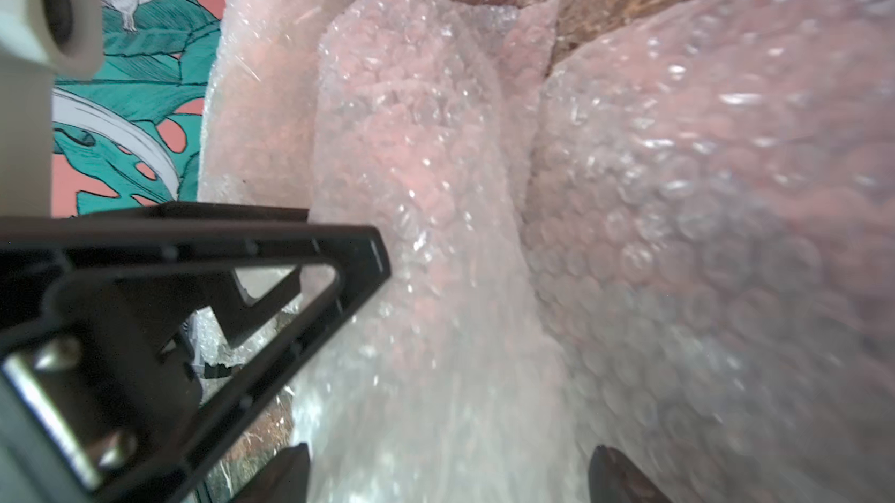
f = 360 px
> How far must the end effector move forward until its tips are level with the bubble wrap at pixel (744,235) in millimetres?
~26 mm
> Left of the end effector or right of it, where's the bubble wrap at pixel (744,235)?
Right
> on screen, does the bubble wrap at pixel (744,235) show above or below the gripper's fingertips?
Above
